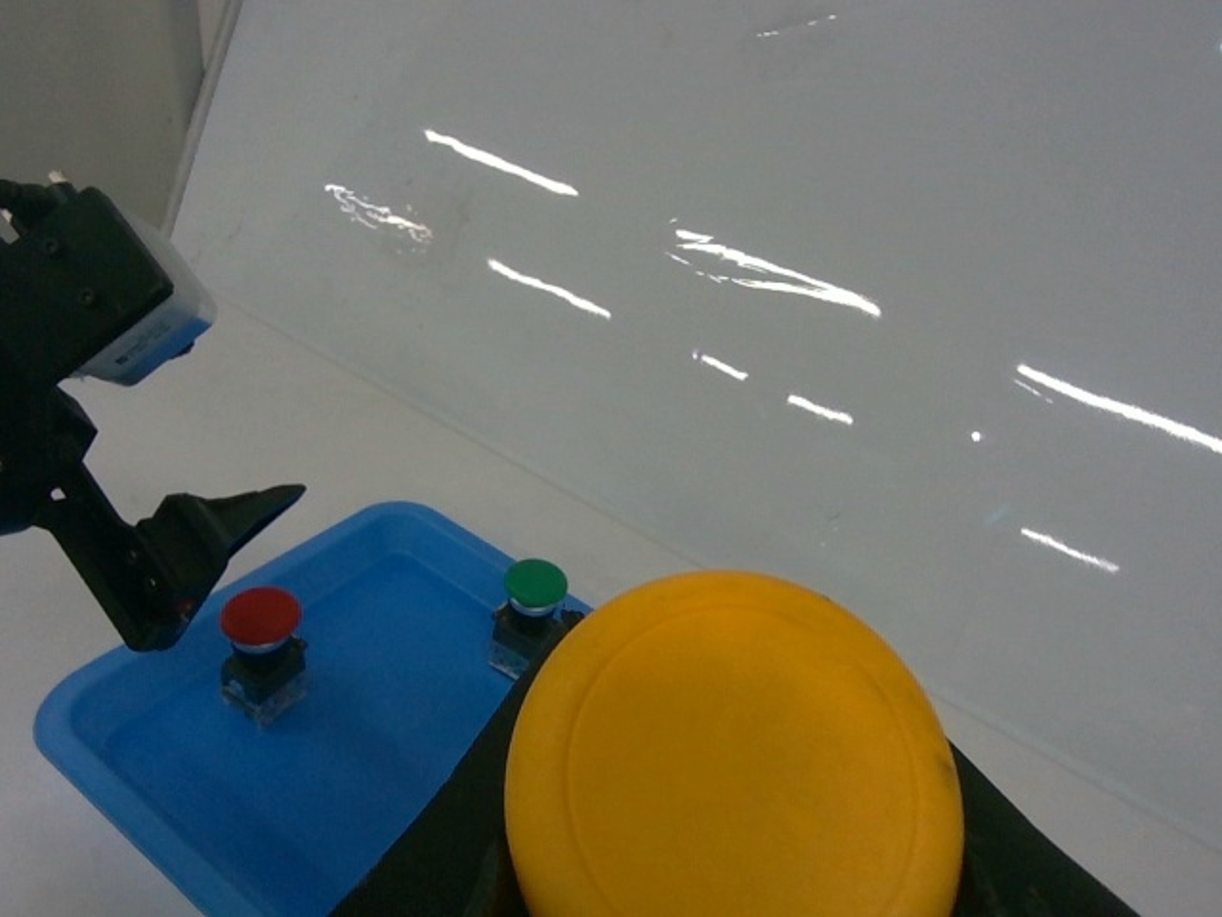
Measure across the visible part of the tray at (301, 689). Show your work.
True size ≈ 25.8 cm
Opposite edges: (141, 850), (461, 530)
Apparent size = √((461 − 141)² + (850 − 530)²) = 453 px
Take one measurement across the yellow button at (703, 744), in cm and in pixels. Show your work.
True size ≈ 4.0 cm
Opposite edges: (512, 744), (946, 744)
Apparent size = 946 − 512 = 434 px
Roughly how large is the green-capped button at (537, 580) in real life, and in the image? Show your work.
True size ≈ 3.5 cm
Opposite edges: (513, 605), (555, 563)
Apparent size = √((555 − 513)² + (605 − 563)²) = 59 px
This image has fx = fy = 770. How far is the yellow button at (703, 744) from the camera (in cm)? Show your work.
Depth = focal length × true size / apparent size = 770 × 4.0 / 434 = 7.1 cm
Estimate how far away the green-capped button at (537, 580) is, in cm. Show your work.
Depth = focal length × true size / apparent size = 770 × 3.5 / 59 = 45.7 cm
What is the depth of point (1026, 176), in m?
0.525
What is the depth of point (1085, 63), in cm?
50.5
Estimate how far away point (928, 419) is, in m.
0.562
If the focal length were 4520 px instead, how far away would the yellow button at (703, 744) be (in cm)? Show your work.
Depth = focal length × true size / apparent size = 4520 × 4.0 / 434 = 41.7 cm
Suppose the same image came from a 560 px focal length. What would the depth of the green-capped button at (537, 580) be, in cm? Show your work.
Depth = focal length × true size / apparent size = 560 × 3.5 / 59 = 33.2 cm
